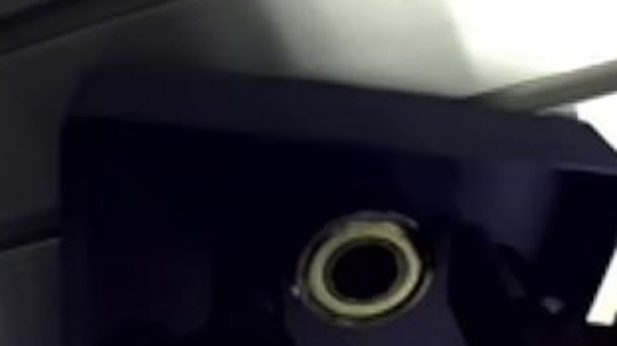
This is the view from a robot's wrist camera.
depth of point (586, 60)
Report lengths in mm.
Around 179 millimeters.
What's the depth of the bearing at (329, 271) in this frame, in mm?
The bearing at (329, 271) sits about 179 millimeters away.
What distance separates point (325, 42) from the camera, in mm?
Depth: 170 millimeters.
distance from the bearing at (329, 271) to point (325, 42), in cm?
About 5 centimeters, straight-line.
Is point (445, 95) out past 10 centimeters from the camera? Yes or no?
yes
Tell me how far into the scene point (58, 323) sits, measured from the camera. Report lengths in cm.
I'd say 20 centimeters.
